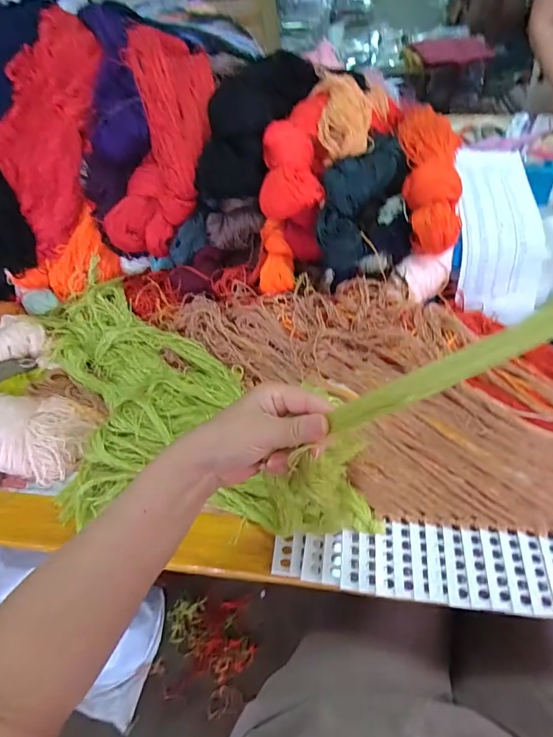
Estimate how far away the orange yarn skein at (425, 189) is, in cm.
61.1
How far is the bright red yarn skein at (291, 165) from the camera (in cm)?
56.0
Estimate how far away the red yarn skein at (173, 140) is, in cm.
58.9
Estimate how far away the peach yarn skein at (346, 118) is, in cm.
59.5
